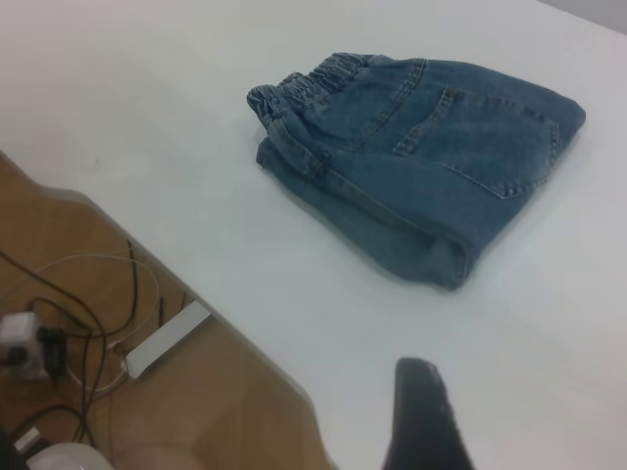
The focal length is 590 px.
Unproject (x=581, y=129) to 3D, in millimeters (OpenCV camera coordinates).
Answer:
(268, -109, 591)

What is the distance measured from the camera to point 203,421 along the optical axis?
133.9 centimetres

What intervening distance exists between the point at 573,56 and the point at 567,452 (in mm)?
451

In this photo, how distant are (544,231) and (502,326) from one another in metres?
0.105

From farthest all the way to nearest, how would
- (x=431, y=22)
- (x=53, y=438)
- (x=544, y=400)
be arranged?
1. (x=53, y=438)
2. (x=431, y=22)
3. (x=544, y=400)

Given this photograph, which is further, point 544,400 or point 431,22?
point 431,22

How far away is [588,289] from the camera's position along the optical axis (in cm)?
48.1

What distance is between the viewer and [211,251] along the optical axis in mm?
536

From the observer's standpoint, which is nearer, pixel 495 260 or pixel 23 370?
pixel 495 260

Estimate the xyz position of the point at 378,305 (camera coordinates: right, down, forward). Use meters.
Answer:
(0.057, 0.053, 0.482)

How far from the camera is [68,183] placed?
2.000 feet

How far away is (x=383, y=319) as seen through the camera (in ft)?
1.557

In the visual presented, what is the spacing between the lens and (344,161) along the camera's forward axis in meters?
0.517

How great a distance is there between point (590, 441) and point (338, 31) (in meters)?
0.522

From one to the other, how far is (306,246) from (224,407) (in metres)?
0.929

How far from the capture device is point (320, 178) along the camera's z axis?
529mm

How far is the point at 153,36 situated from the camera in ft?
2.422

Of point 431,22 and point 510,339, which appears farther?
point 431,22

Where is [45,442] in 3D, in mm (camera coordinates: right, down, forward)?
(-580, 445, 1328)

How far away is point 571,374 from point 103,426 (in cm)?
116.4

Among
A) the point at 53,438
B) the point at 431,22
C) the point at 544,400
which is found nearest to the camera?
the point at 544,400

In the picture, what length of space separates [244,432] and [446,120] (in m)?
0.970

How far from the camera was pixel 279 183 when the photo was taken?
58.0 centimetres
